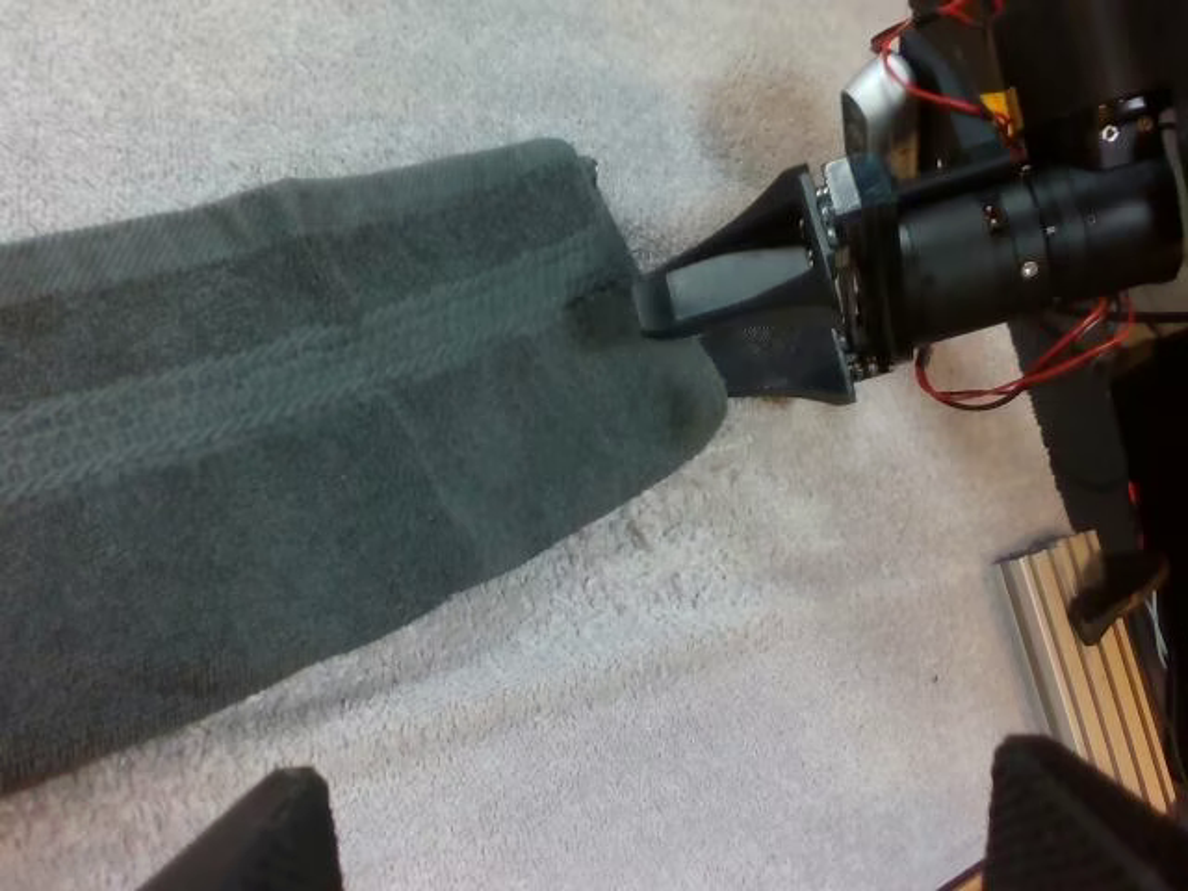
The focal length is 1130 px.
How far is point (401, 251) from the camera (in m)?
0.368
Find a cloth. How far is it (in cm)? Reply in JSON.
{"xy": [307, 407], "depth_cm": 33.7}
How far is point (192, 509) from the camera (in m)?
0.311
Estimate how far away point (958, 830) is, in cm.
50.9
